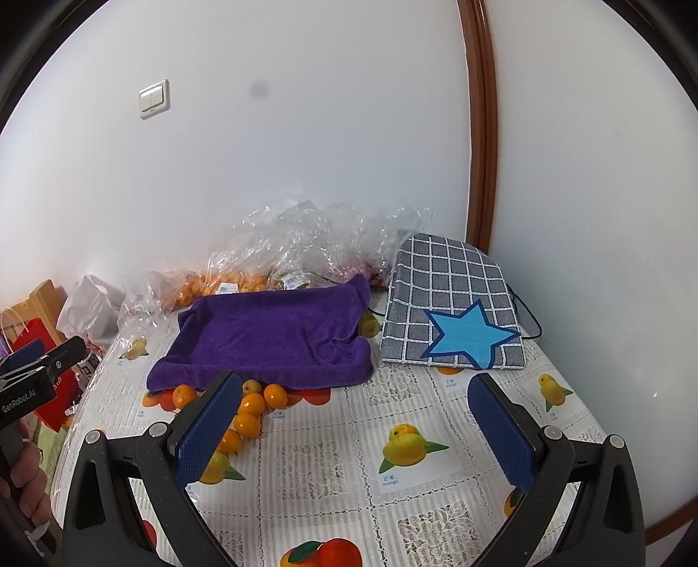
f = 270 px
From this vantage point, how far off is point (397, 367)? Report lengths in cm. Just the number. 39.2
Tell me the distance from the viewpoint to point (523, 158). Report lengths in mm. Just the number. 457
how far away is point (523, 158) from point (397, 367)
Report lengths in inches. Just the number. 20.8
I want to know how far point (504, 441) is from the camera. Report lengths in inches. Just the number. 2.8
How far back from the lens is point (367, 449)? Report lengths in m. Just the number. 0.286
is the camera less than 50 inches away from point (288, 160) yes
